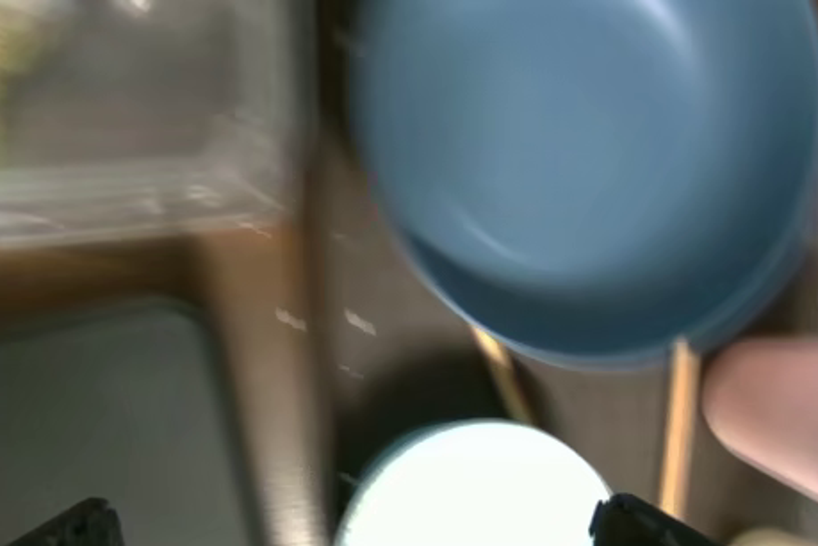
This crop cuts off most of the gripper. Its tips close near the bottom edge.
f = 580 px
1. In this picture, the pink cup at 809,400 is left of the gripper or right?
right
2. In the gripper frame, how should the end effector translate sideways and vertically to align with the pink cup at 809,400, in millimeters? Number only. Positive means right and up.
183, -57
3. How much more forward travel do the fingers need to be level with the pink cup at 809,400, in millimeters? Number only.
122
